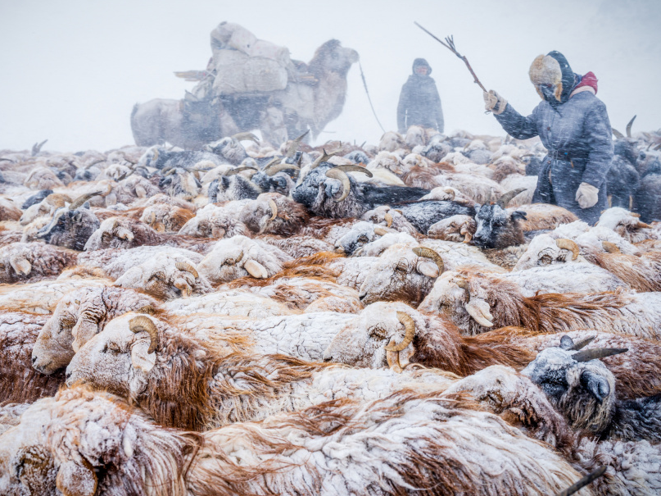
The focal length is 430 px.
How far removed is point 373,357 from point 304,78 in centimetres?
2333

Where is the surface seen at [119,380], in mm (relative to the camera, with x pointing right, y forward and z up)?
(-1213, 2371, -761)

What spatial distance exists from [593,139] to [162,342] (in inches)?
224

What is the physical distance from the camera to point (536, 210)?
683 cm

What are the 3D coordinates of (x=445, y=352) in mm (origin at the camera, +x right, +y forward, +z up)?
(712, 2722, -648)

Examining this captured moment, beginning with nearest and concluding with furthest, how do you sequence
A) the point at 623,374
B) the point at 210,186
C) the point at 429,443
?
the point at 429,443 → the point at 623,374 → the point at 210,186

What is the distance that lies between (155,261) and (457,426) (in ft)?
10.7

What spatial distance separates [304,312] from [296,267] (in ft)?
4.26

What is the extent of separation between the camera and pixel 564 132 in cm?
580

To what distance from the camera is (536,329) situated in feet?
11.0

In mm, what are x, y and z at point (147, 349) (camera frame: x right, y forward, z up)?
(-1073, 2427, -593)

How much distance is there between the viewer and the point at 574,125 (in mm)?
5653

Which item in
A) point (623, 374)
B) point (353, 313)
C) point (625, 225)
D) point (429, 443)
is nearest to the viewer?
point (429, 443)

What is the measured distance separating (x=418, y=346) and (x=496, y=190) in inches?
278

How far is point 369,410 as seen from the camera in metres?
1.95

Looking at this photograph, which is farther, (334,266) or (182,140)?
(182,140)

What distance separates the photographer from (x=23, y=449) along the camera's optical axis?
4.99 feet

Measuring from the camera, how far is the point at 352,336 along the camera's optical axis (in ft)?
9.11

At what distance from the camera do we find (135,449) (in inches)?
64.9

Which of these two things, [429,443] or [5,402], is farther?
[5,402]

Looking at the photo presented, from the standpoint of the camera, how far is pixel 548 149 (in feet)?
21.1

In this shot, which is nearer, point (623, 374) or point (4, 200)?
point (623, 374)

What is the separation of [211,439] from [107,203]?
29.0 ft
